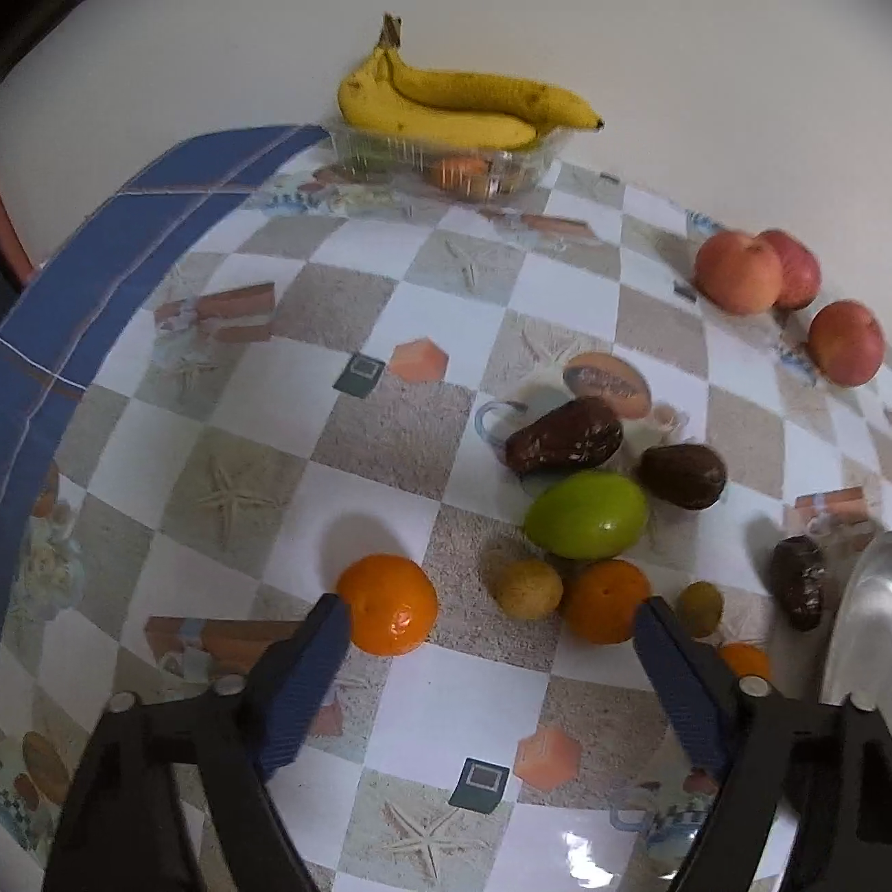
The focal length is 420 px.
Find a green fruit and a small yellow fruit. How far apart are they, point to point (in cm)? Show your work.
Green fruit: at (591, 515), depth ~ 16.4 cm
Small yellow fruit: at (530, 587), depth ~ 16.1 cm
Gap across the image ~ 3.7 cm
Depth gap = 16.4 - 16.1 = 0.3 cm
Straight-line distance = sqrt(gap across the image**2 + depth gap**2) = sqrt(3.7**2 + 0.3**2) = 3.7 cm
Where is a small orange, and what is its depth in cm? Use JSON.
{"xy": [743, 658], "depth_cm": 15.5}
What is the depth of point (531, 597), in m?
0.160
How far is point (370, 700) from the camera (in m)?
0.153
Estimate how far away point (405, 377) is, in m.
0.209
